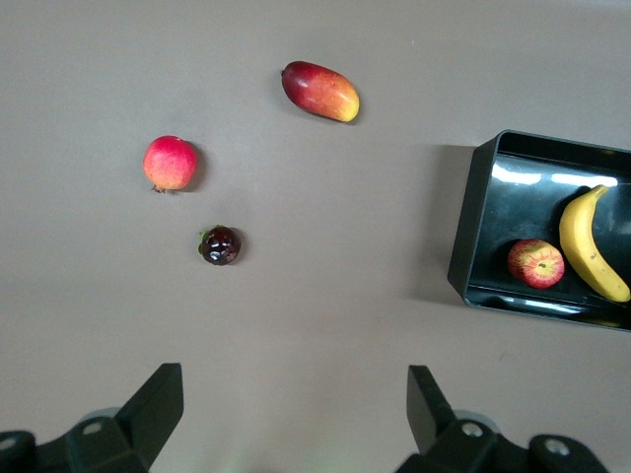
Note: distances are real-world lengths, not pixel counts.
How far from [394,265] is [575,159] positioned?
0.32 metres

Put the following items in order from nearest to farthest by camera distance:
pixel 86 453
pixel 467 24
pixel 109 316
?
pixel 86 453 < pixel 467 24 < pixel 109 316

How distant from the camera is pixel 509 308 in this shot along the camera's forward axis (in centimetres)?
60.8

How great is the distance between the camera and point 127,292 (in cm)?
63.6

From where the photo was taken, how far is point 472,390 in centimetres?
64.9

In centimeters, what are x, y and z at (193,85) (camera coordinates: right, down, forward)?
(-19.4, -24.1, 58.9)

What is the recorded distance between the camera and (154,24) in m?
0.58

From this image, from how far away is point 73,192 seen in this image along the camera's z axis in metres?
0.61

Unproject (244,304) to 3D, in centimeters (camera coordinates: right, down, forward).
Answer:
(-12.4, 10.7, 63.6)

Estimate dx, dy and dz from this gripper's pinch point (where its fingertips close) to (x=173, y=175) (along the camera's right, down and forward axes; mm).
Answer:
(-199, -156, 385)

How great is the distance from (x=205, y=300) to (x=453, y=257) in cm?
41.0

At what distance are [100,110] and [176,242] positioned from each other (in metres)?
0.24

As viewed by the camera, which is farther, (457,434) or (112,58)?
(112,58)

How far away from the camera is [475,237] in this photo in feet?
1.70

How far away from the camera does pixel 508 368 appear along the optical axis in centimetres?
64.4

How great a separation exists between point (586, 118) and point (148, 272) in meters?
0.74

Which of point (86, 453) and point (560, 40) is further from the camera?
point (560, 40)

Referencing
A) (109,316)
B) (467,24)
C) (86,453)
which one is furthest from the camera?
(109,316)

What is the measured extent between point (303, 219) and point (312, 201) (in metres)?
0.03

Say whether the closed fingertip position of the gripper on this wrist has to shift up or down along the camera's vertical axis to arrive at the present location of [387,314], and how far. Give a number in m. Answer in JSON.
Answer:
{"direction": "down", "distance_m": 0.061}

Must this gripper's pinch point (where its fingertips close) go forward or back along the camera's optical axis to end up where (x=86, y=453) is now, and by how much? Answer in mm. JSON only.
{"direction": "back", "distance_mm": 72}

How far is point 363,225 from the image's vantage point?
0.61 m

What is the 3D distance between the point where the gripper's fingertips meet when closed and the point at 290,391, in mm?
531

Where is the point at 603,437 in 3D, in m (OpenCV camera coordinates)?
(0.492, 0.339, 0.656)

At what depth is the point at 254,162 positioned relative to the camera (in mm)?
604

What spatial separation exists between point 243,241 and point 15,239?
0.38 metres

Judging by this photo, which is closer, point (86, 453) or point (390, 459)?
point (86, 453)
